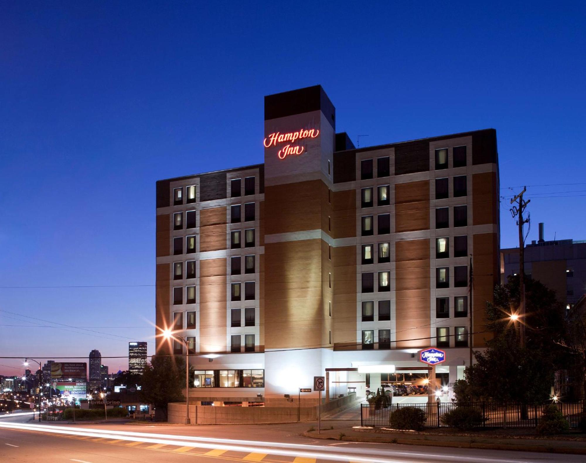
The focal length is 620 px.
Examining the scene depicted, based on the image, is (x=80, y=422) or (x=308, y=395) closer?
(x=308, y=395)

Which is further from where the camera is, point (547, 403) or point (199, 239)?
point (199, 239)

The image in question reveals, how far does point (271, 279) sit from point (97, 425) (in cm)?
2222

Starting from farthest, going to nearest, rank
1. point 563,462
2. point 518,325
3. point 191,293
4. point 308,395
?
point 191,293 → point 308,395 → point 518,325 → point 563,462

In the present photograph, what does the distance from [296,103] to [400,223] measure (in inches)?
676

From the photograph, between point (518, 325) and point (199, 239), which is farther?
point (199, 239)

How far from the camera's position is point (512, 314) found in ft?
173

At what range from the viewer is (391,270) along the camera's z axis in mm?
65375

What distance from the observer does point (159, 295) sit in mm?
77438

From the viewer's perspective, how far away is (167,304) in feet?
251

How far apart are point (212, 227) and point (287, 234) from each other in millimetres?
12453

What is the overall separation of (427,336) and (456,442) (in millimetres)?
35381

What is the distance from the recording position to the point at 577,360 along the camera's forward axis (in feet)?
151

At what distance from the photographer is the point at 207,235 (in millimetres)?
75062

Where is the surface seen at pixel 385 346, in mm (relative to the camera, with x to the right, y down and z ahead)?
(9515, 11792, 64250)

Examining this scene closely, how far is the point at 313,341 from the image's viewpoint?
63562 mm

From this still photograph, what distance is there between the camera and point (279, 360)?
212 ft

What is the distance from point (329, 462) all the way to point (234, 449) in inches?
260

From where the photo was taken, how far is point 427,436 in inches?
1192

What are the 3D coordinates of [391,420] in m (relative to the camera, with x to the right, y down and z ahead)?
(5.32, 10.20, 33.69)

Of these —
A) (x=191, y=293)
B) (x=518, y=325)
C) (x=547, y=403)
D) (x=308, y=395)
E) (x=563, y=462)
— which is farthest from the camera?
(x=191, y=293)

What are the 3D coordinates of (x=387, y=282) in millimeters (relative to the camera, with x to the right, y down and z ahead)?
(9885, 5350, 65500)

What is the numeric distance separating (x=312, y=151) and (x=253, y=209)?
11.0 meters
